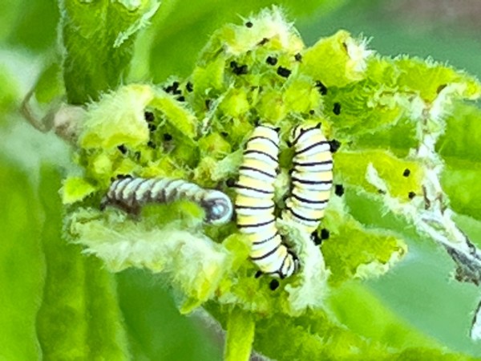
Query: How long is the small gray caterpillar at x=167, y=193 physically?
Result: 1.0 centimeters
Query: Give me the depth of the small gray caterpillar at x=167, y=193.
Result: 14.7 centimeters
